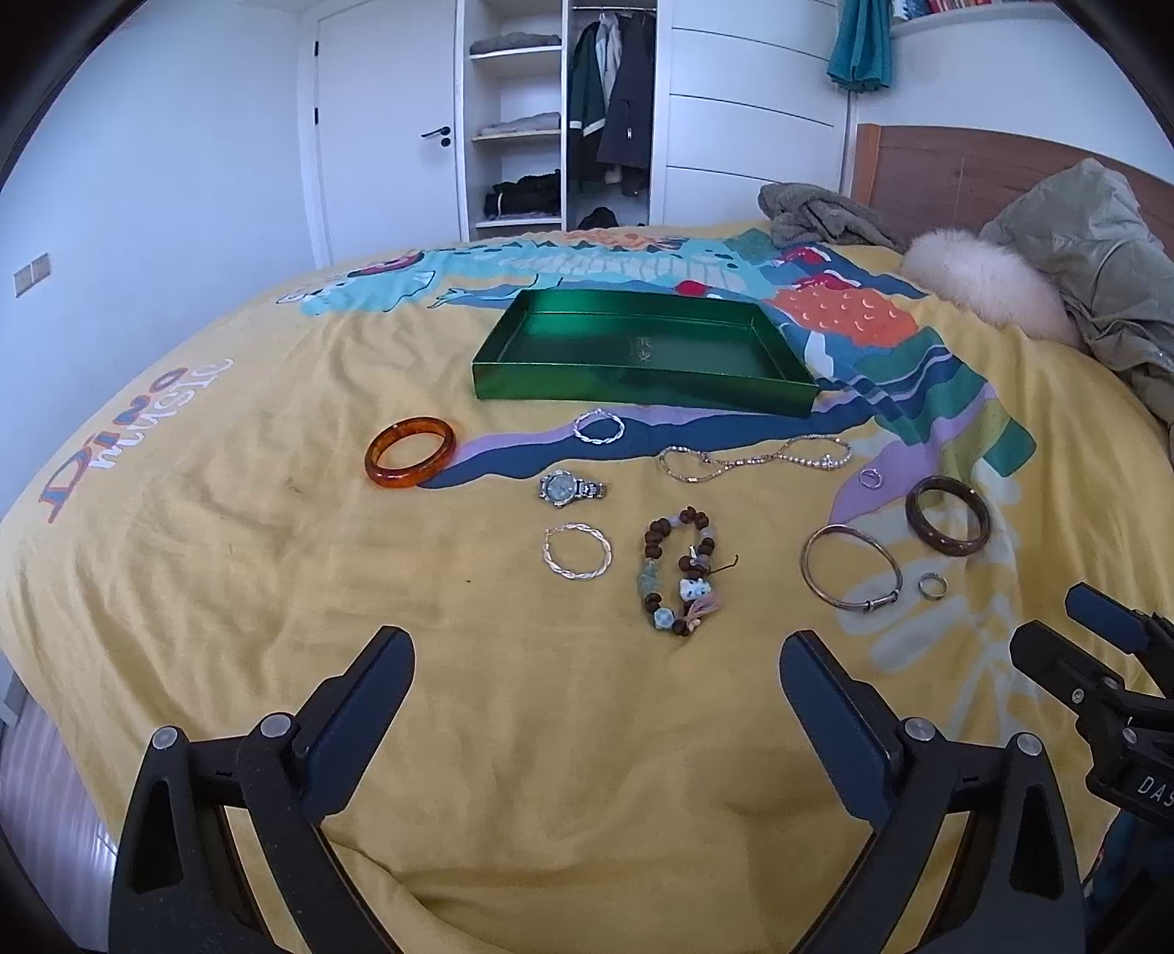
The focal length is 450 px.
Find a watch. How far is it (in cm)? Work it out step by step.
Position in the image: (560, 488)
Opposite edges: (538, 493), (591, 481)
Span in the image = √((591 - 538)² + (493 - 481)²) = 54 px
Actual span ≈ 3.5 cm
Depth = focal length × actual span / span in the image = 450 × 3.5 / 54 = 29.2 cm
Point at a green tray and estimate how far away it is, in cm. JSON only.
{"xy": [560, 343], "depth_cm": 46.9}
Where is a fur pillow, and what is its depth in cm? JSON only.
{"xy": [952, 263], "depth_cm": 41.1}
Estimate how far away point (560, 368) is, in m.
0.36
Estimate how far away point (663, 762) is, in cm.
17.3
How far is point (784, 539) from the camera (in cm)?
26.7
